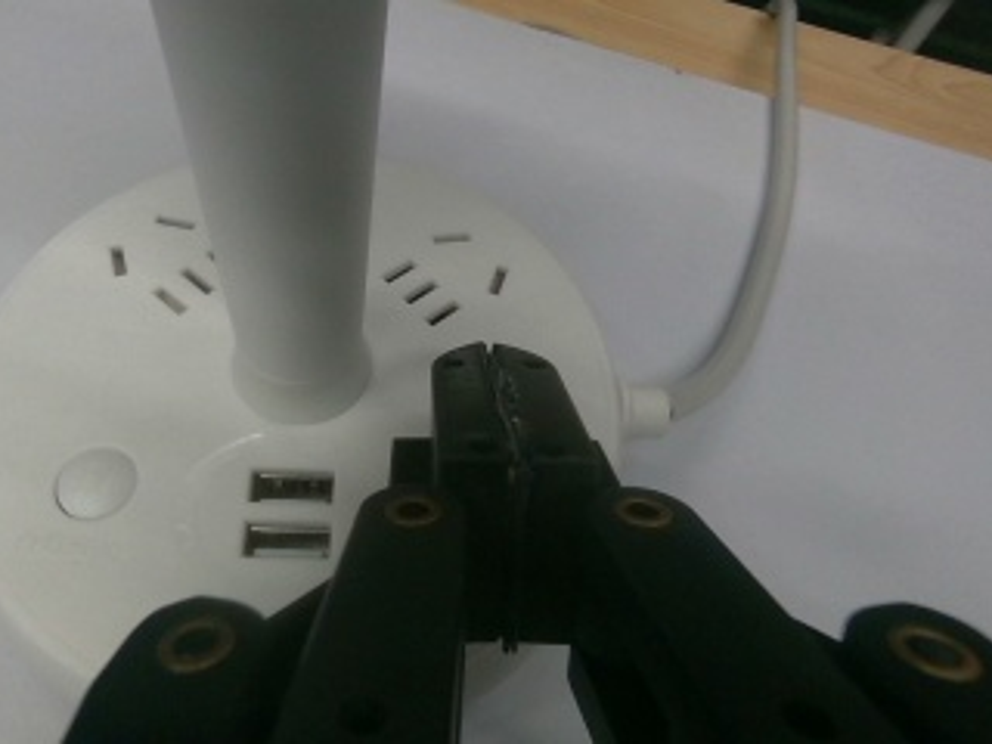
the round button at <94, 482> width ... 1.2 cm
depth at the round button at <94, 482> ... 10.5 cm
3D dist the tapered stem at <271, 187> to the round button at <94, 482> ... 6.0 cm
